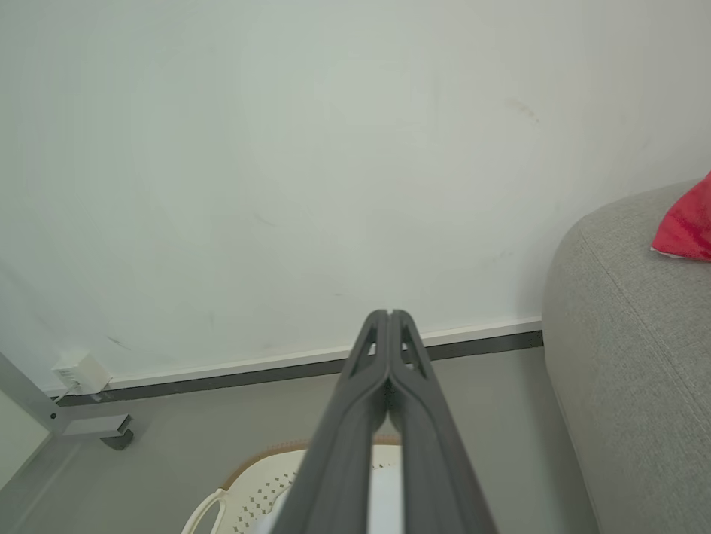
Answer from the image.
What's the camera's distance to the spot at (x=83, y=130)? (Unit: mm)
617
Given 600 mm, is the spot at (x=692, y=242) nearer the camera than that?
yes
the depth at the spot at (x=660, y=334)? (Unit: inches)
9.4
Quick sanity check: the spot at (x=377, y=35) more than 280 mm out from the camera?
yes
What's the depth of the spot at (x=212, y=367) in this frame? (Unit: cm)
86.0
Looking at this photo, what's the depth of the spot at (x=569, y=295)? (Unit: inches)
14.3
